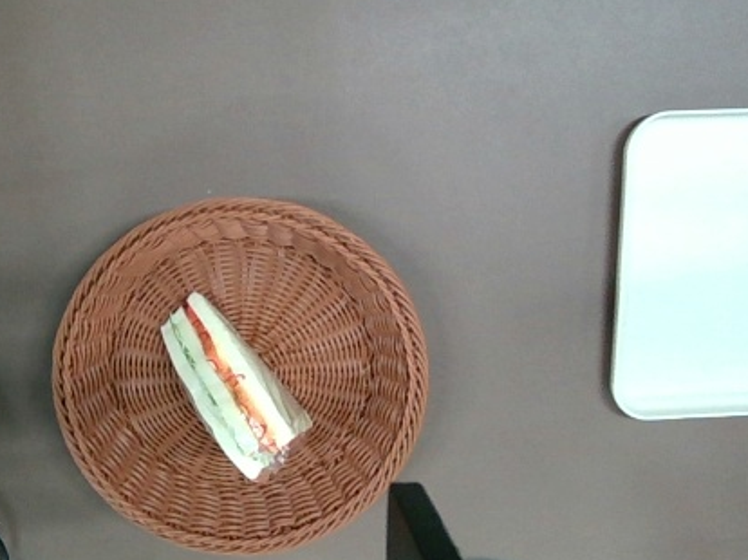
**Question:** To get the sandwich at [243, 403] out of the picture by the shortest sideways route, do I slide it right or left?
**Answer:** left

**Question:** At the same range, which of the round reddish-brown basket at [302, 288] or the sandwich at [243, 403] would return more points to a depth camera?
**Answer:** the round reddish-brown basket

